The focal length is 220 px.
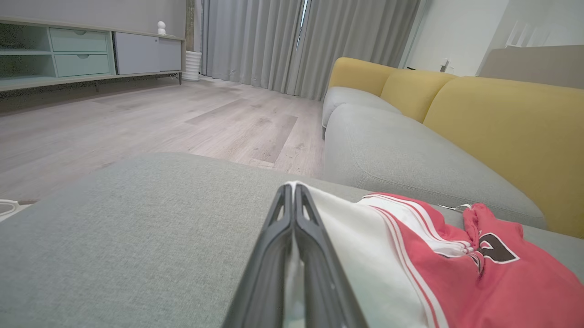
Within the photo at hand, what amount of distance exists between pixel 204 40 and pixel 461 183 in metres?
3.890

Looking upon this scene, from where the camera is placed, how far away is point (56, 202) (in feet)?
0.799

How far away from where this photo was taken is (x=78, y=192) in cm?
26.5

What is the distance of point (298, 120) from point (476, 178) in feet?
5.782

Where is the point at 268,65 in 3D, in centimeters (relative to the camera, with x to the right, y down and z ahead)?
(-34.5, -166.8, 342.0)

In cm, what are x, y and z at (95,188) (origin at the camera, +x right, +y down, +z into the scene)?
(-24.9, 1.9, 27.5)

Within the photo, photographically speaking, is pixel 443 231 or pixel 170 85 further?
pixel 170 85

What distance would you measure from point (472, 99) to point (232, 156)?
1250mm

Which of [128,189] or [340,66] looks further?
[340,66]

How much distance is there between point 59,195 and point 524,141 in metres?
1.184

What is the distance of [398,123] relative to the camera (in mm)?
1085

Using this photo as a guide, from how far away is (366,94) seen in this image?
217.5cm

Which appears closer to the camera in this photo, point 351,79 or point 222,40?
point 351,79

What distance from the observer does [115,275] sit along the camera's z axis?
0.176 m

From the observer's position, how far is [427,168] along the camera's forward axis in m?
0.609

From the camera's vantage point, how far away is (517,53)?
1.202 metres

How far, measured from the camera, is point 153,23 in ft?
7.789

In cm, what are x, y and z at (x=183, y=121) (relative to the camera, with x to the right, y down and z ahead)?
(-76.4, -37.1, 157.6)

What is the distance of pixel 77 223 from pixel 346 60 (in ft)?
9.251

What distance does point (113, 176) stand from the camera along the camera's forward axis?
1.010ft

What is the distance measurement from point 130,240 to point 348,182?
1.632ft

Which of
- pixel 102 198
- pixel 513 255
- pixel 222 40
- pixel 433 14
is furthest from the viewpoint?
pixel 222 40

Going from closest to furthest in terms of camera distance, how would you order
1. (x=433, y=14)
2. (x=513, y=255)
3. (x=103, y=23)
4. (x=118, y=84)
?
1. (x=513, y=255)
2. (x=103, y=23)
3. (x=118, y=84)
4. (x=433, y=14)
